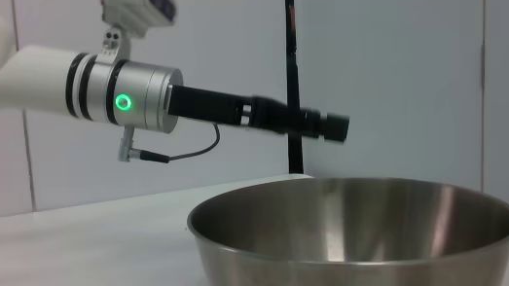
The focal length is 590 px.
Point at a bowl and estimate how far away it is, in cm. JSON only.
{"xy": [348, 277], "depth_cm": 32.1}
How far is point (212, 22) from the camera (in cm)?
91.4
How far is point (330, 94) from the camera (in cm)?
92.5
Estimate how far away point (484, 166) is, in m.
0.674
